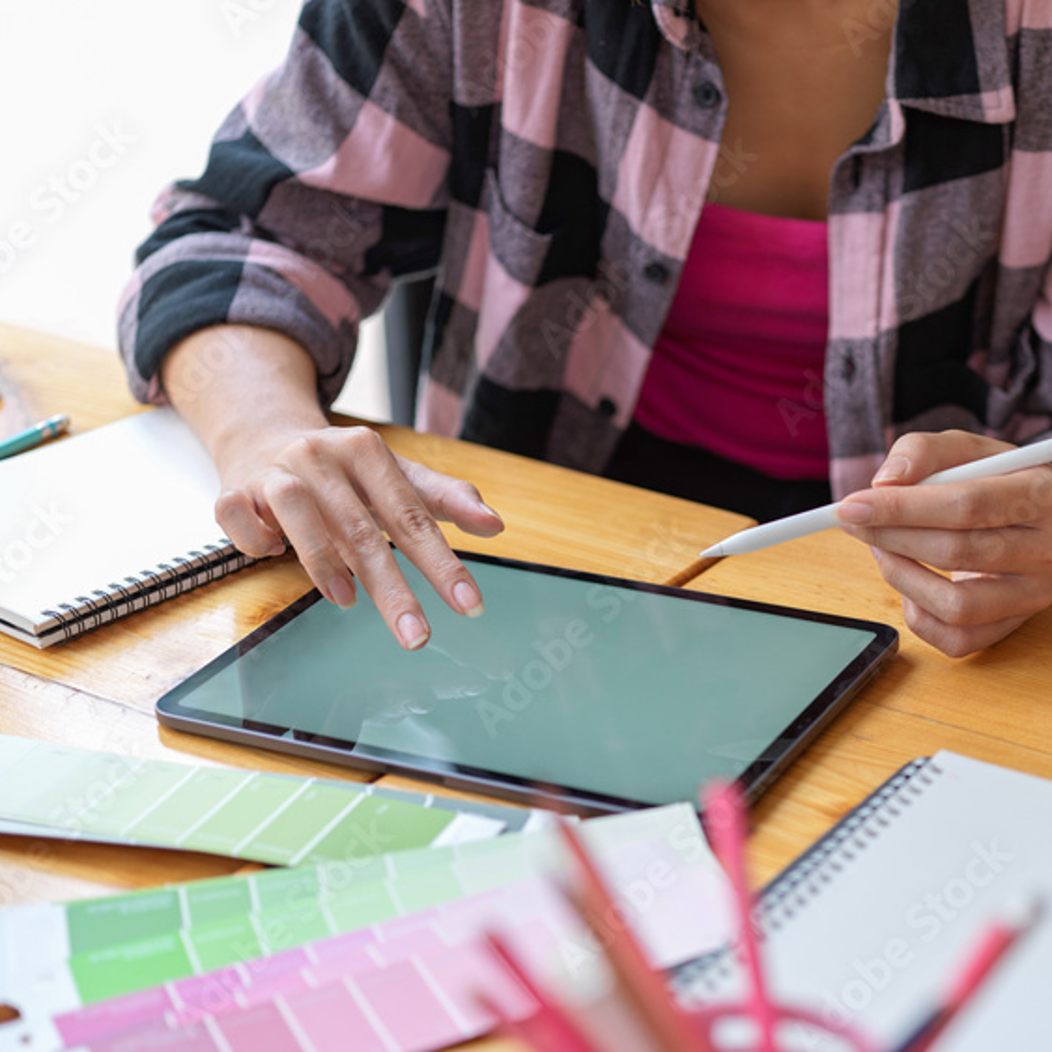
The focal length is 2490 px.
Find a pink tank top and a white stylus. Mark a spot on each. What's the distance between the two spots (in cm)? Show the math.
Pink tank top: pixel (746, 346), depth ≈ 131.3 cm
White stylus: pixel (937, 477), depth ≈ 97.2 cm
Difference in the image plane ≈ 10.7 cm
Depth difference = 131.3 - 97.2 = 34.1 cm
Distance = √(difference in the image plane² + depth difference²) = √(10.7² + 34.1²) = 35.7 cm
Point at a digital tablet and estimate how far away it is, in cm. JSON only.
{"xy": [544, 688], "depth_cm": 94.0}
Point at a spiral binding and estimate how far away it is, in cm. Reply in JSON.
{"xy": [810, 875], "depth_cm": 81.9}
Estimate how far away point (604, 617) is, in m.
0.987
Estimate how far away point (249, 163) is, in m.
1.217
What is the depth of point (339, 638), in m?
0.978
